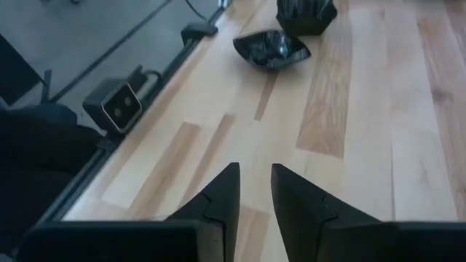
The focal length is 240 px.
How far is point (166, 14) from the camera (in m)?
2.397
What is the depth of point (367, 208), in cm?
19.7
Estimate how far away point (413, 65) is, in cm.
30.2
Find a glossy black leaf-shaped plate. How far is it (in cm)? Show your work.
Pixel: (272, 50)
Endpoints: (243, 58), (300, 41)
Span in pixels = sqrt((300 - 243)^2 + (58 - 41)^2) = 59 px
Physical span ≈ 8.0 cm
Distance from the camera = focal length * physical span / span in pixels = 240 * 8.0 / 59 = 32.5 cm
